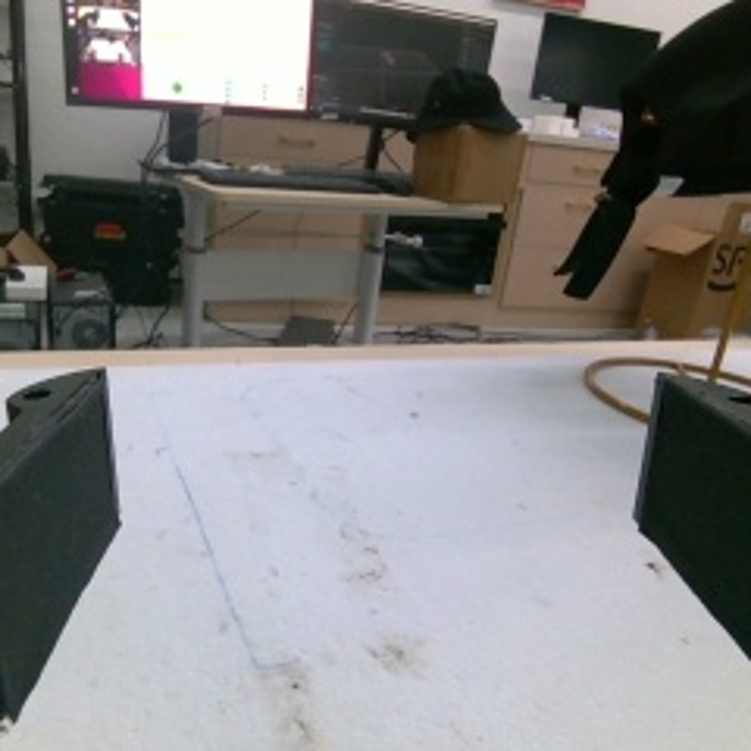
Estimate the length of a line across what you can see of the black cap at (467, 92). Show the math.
True size ≈ 13.0 cm
Edges: (466, 122), (468, 69)
Apparent size = √((468 − 466)² + (122 − 69)²) = 53 px
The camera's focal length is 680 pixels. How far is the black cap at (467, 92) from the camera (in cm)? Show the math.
Depth = focal length × true size / apparent size = 680 × 13.0 / 53 = 166.8 cm
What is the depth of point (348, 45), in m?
1.827
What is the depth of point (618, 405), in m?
0.427
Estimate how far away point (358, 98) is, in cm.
188.3
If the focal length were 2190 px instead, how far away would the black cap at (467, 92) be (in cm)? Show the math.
Depth = focal length × true size / apparent size = 2190 × 13.0 / 53 = 537.2 cm
